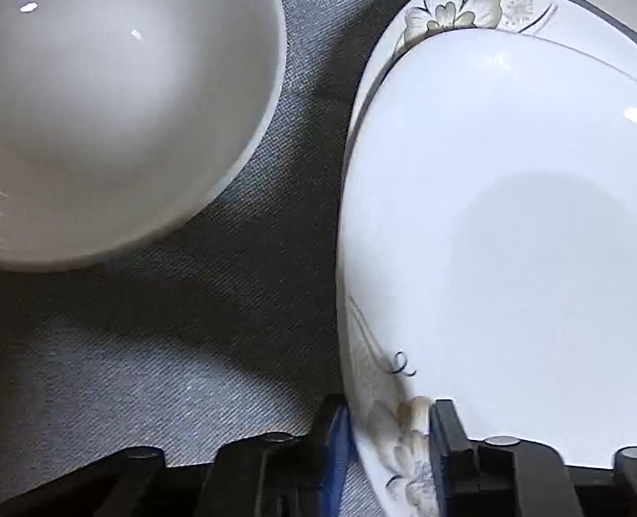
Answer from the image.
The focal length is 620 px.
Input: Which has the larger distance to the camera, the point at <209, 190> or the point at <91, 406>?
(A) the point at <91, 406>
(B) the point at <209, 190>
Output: (A)
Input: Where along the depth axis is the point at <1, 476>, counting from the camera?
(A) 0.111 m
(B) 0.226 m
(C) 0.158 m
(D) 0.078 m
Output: (C)
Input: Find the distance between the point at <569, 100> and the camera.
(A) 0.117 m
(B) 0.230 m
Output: (B)
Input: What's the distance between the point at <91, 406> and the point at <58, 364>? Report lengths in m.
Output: 0.016 m
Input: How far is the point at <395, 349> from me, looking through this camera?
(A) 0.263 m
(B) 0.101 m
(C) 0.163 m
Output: (C)
